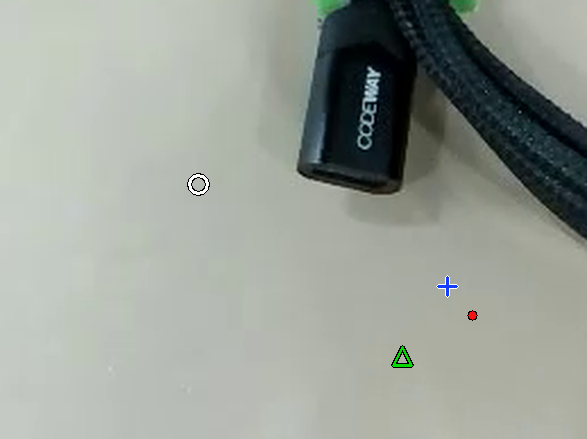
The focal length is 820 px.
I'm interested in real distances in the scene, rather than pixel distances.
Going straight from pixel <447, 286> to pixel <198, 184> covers 2.0 inches.
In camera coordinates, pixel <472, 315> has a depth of 5.4 inches.
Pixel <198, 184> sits 6.1 inches from the camera.
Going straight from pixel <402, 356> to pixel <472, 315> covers 0.5 inches.
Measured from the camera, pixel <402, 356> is 5.4 inches away.
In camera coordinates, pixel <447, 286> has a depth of 5.5 inches.
